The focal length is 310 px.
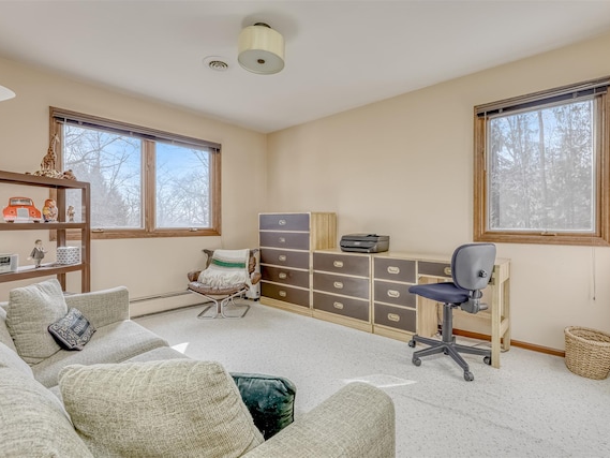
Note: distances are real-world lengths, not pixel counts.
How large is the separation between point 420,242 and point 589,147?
5.22 feet

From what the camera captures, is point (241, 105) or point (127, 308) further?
point (241, 105)

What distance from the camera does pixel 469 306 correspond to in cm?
234

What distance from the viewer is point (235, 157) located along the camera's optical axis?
466cm

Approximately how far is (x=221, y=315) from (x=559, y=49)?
4183 millimetres

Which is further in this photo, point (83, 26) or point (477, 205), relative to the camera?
point (477, 205)

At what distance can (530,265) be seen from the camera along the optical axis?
2672 mm

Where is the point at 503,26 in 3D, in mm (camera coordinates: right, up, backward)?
(1453, 1481, -2239)

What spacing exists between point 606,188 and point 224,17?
10.2 ft

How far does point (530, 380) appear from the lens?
217 centimetres

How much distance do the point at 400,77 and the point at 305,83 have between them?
95 cm

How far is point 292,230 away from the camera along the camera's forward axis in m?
3.93

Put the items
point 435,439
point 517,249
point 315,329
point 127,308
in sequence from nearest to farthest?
1. point 435,439
2. point 127,308
3. point 517,249
4. point 315,329

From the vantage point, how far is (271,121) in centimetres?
445

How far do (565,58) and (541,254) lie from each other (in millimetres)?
1625

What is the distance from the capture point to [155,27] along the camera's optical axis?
2334 millimetres

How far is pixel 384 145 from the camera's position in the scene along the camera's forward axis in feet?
11.9

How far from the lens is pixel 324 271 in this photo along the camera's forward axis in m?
3.64

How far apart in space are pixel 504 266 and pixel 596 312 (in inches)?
29.4

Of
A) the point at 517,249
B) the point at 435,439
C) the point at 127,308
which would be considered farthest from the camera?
the point at 517,249

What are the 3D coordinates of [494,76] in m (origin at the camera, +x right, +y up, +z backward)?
(1.76, 1.41, -2.84)

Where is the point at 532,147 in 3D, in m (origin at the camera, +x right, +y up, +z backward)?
(2.03, 0.73, -2.72)

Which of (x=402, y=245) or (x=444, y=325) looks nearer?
(x=444, y=325)
